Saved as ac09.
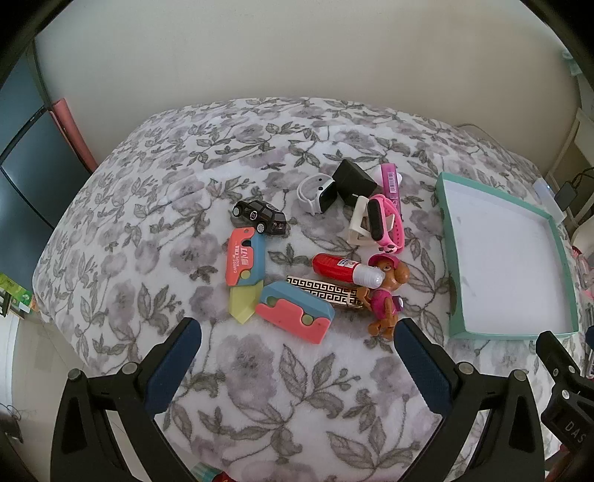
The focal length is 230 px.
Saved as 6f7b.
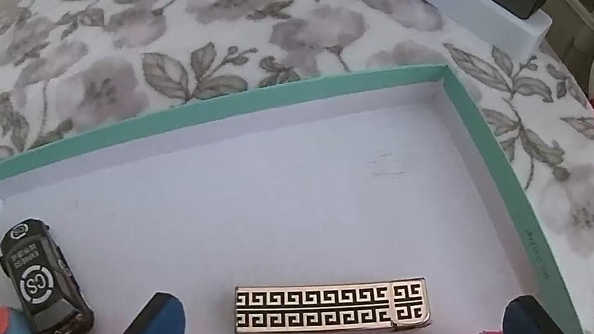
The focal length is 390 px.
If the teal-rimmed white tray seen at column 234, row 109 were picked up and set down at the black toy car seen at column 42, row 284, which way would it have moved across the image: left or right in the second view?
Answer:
Left
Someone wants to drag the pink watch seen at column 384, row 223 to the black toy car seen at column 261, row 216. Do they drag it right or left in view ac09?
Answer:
Left
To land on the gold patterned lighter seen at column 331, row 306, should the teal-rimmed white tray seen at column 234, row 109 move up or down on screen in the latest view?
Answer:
Down
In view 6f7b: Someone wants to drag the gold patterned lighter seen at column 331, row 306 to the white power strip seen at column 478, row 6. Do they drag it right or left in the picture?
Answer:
Right
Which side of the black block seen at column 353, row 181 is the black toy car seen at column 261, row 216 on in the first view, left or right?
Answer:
Left
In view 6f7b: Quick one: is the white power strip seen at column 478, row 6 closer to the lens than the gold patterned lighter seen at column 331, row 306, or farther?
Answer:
Farther
